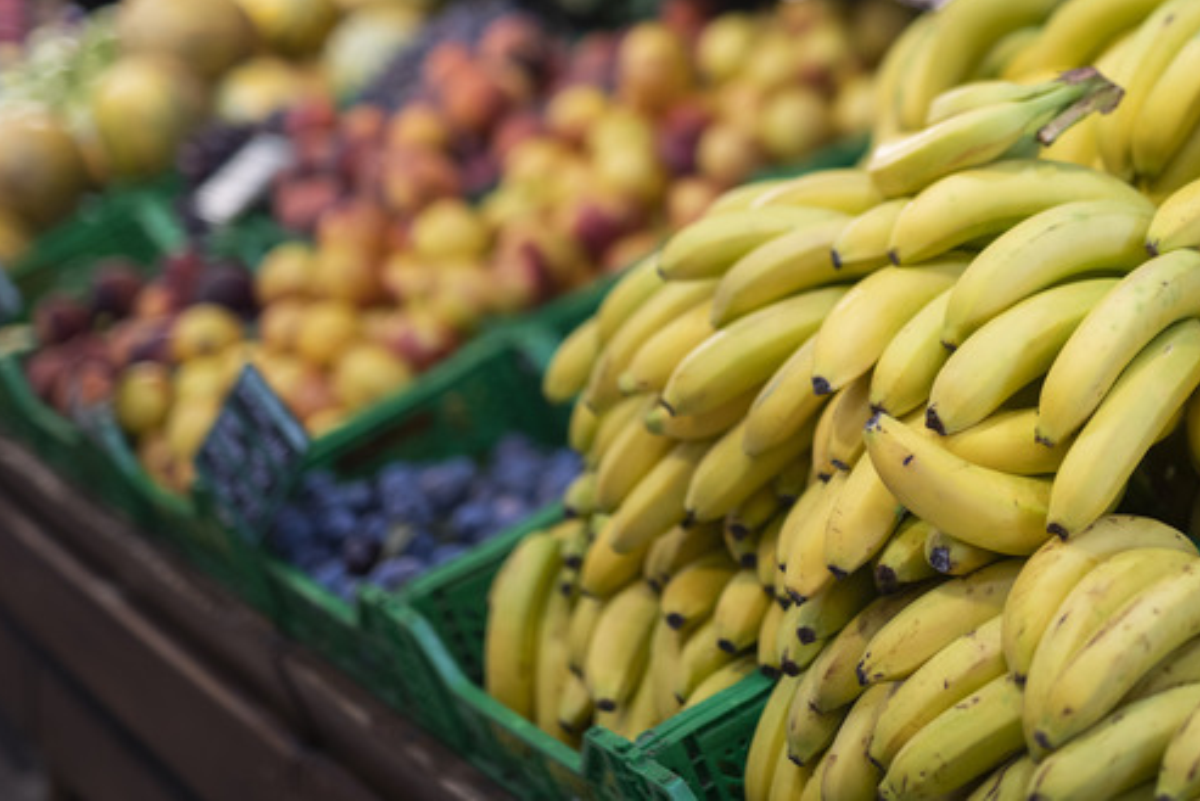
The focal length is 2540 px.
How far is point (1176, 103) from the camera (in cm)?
139.3
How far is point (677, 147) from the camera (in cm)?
222.9
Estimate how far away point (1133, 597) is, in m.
1.14
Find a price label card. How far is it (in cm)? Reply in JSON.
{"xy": [251, 456], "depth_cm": 174.5}
